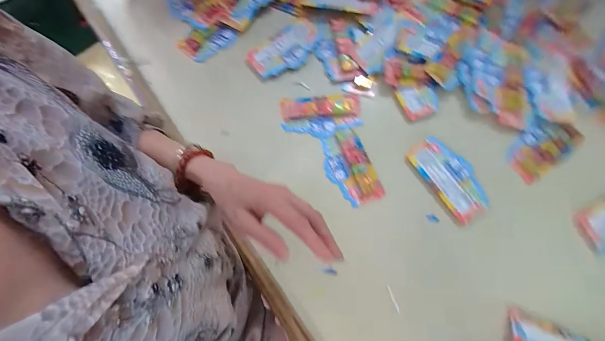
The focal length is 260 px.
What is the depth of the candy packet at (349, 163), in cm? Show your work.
Opposite edges: (331, 135), (365, 202)
True size ~ 12.9 cm
Size in pixels = sqrt((365 - 331)**2 + (202 - 135)**2) = 75 px
Depth = focal length * true size / size in pixels = 260 * 12.9 / 75 = 44.7 cm
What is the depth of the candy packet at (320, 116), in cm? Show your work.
Opposite edges: (279, 114), (359, 107)
True size ~ 14.7 cm
Size in pixels = sqrt((359 - 279)**2 + (114 - 107)**2) = 80 px
Depth = focal length * true size / size in pixels = 260 * 14.7 / 80 = 47.8 cm
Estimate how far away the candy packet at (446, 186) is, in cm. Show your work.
Opposite edges: (421, 141), (480, 213)
True size ~ 15.9 cm
Size in pixels = sqrt((480 - 421)**2 + (213 - 141)**2) = 93 px
Depth = focal length * true size / size in pixels = 260 * 15.9 / 93 = 44.5 cm
